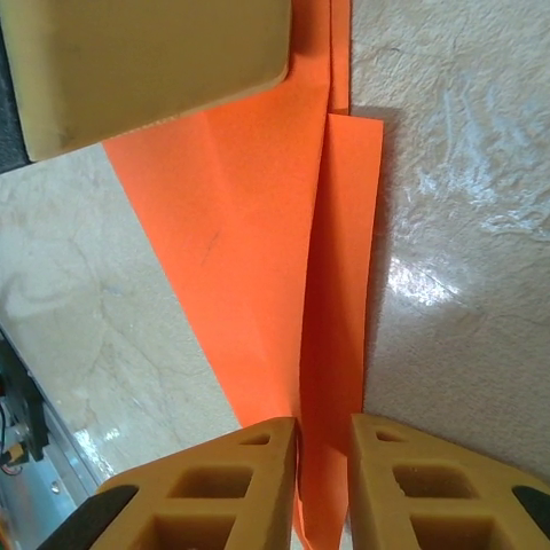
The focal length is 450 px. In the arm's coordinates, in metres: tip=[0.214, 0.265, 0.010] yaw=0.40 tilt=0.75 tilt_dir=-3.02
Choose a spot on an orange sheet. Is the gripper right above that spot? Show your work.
Orange sheet: at (222, 186)
Going straight down, the gripper lands at: (326, 435)
Error right in the picture ≈ -0.031 m
Error up in the picture ≈ 0.049 m
Picture right, in the arm's axes = (cos(yaw), sin(yaw)) = (cos(0.40), sin(0.40)) = (0.921, 0.389)
Picture up, in the arm's axes = (-sin(yaw), cos(yaw)) = (-0.389, 0.921)
Move = error right * picture right + error up * picture up = -0.031 * (0.921, 0.389) + 0.049 * (-0.389, 0.921) = (-0.048, 0.033) m
Goal = tip + move = (0.214, 0.265) + (-0.048, 0.033) = (0.166, 0.298) m
Distance to move = sqrt((-0.048)^2 + 0.033^2) = 0.058 m
Lined up (within 0.02 m)? 0.058 >= 0.02, so no
